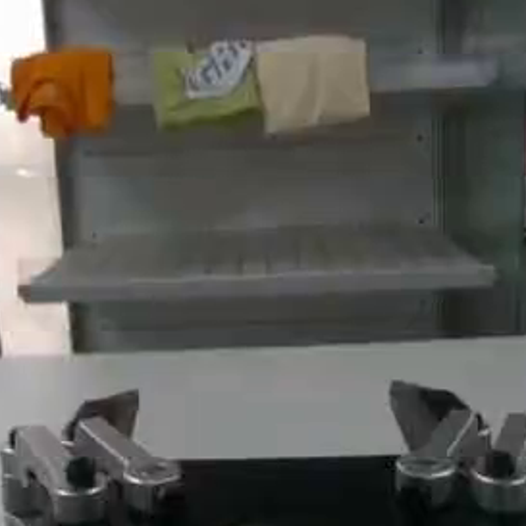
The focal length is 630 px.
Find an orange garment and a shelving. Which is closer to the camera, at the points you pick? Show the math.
Orange garment: at (64, 78), depth ≈ 109.7 cm
Shelving: at (291, 259), depth ≈ 126.8 cm
Depths: 109.7 < 126.8
Closer: orange garment
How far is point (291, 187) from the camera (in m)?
1.52
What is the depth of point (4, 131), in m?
1.74
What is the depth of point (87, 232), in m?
1.54
